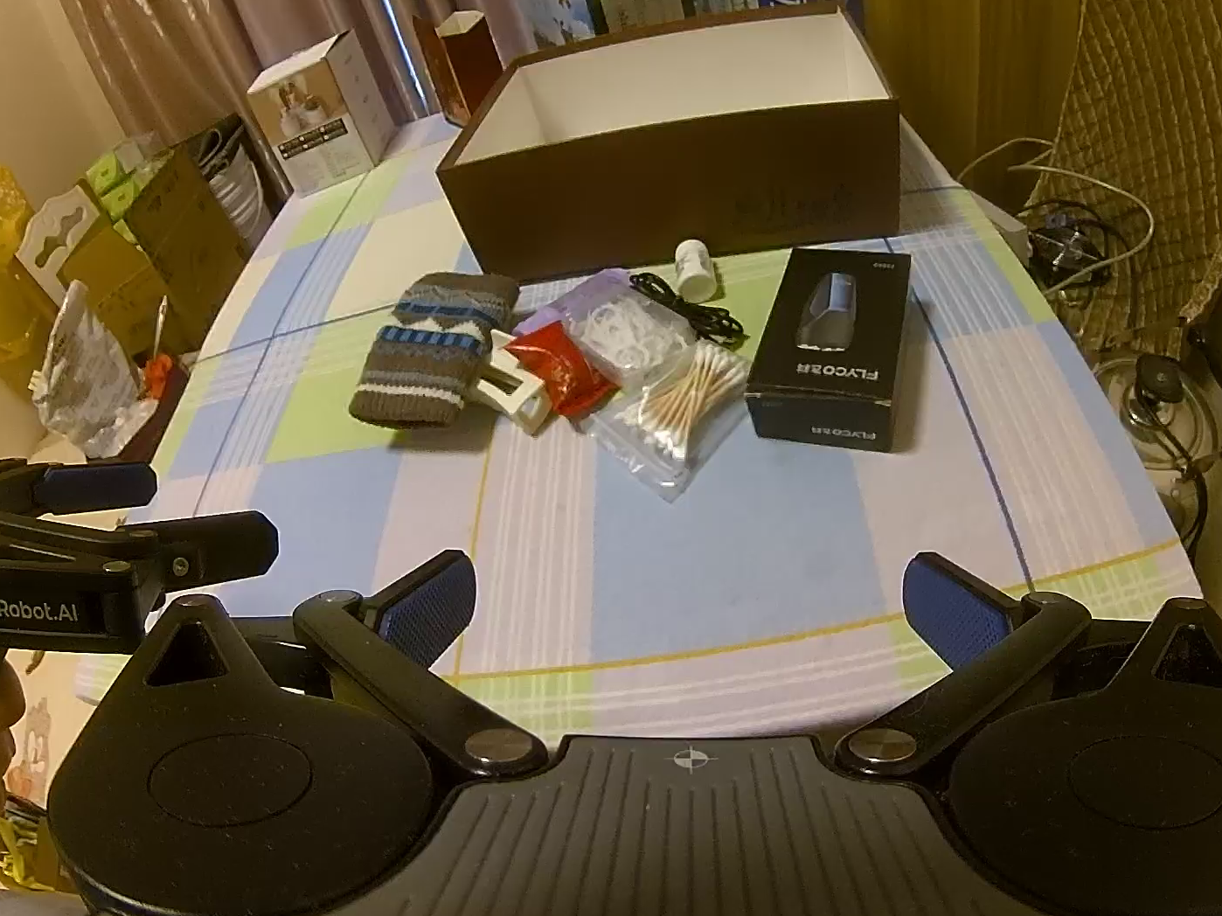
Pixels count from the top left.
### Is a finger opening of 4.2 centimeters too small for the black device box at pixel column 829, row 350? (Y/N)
Y.

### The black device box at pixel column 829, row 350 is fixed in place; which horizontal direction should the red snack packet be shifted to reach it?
Right.

